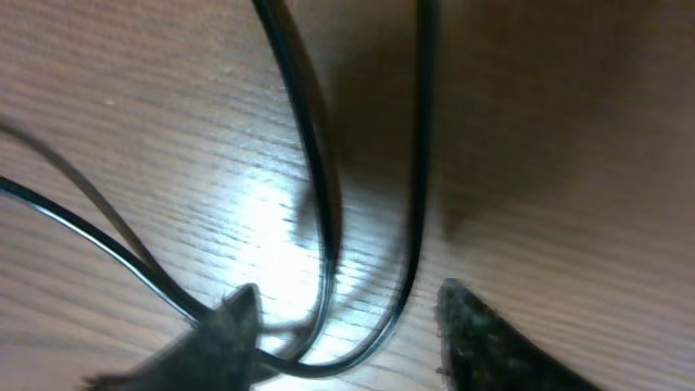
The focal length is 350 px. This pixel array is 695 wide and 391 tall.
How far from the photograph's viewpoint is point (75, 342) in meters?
0.141

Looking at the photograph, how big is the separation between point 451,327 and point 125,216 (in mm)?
111

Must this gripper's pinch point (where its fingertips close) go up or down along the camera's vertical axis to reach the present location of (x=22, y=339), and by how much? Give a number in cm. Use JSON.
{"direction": "down", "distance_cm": 2.5}

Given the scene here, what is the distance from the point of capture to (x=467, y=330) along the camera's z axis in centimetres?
7.9

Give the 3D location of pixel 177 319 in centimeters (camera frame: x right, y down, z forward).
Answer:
(-6.4, 4.8, 13.3)

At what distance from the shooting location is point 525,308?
0.120 metres

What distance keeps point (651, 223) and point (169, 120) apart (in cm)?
15.2

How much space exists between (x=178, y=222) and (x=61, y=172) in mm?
43

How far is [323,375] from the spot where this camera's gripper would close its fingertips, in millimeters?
55

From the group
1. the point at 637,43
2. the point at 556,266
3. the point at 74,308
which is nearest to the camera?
the point at 637,43

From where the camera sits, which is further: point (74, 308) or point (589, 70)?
point (74, 308)

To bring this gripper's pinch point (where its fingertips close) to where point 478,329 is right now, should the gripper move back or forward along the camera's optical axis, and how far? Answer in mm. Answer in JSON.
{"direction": "back", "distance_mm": 19}

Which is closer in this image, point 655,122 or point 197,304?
point 655,122

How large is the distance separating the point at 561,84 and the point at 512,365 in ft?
0.253

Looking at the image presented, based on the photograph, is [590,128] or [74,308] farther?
[74,308]

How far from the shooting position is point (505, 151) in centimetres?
10.4

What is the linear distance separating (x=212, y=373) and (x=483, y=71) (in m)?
0.101

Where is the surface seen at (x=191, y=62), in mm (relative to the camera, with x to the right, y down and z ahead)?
(-45, -39, 104)

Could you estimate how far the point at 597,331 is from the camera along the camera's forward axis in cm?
12.0

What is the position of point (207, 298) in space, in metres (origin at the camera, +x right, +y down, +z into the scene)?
(-0.050, 0.038, 0.129)

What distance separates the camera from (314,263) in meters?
0.121

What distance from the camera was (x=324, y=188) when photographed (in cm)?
11.2

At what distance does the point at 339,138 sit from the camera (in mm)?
107

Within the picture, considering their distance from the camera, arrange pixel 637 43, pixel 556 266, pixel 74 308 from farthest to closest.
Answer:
pixel 74 308, pixel 556 266, pixel 637 43

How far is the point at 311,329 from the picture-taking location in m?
0.130

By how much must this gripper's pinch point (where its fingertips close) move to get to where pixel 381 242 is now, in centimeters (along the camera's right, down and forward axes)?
(1.2, -1.9, 2.2)
